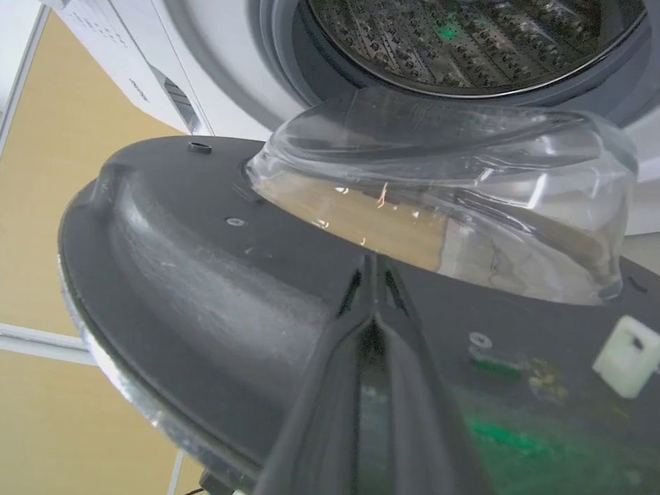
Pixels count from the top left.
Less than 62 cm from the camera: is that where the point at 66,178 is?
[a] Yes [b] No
b
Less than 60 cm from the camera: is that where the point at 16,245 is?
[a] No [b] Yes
a
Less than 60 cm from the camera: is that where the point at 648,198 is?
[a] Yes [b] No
a
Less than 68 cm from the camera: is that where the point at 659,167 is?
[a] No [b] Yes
b
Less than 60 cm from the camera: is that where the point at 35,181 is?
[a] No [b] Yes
a
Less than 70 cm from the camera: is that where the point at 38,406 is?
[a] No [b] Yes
a
